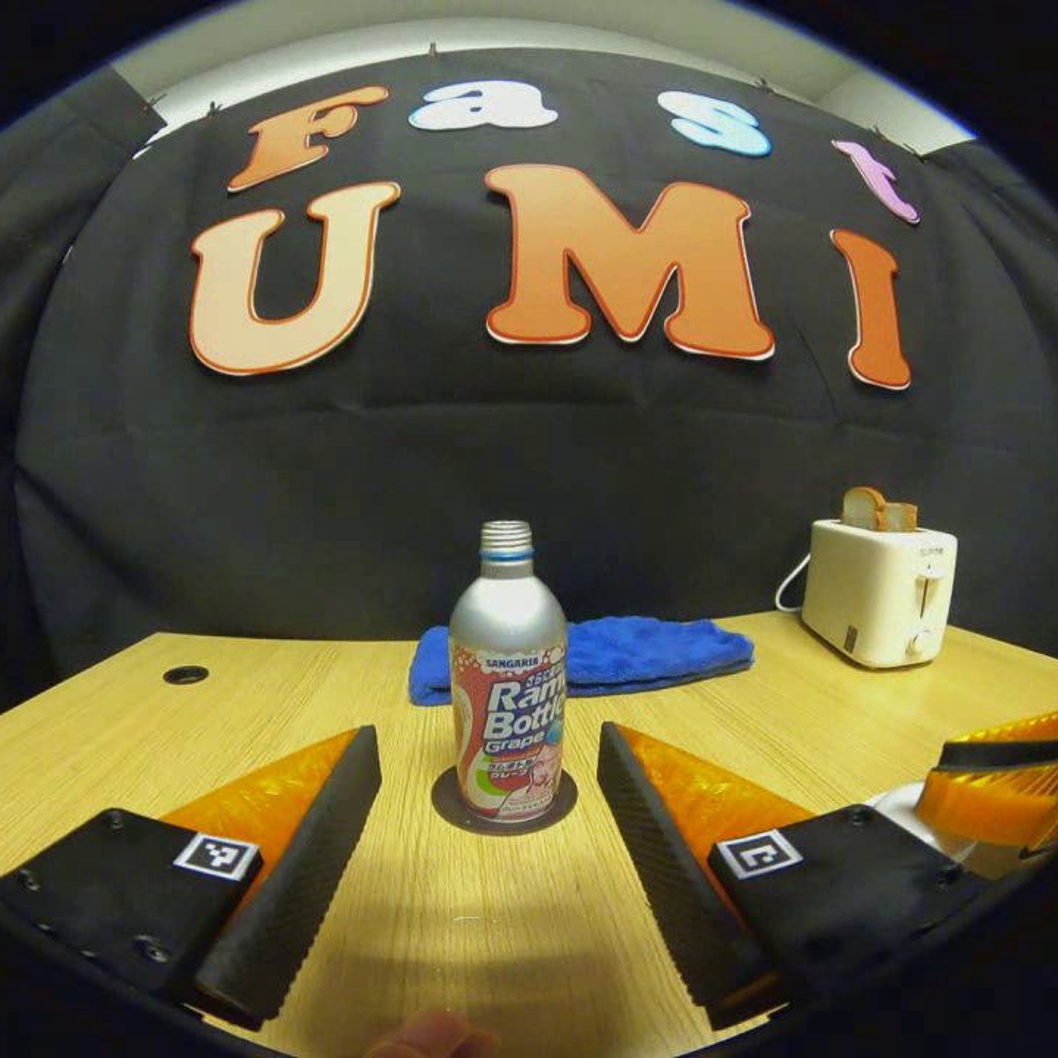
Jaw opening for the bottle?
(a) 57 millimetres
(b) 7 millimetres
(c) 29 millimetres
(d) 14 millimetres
(a)
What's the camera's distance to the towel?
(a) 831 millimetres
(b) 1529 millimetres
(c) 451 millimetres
(c)
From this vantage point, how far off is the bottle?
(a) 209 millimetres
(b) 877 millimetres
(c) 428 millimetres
(a)
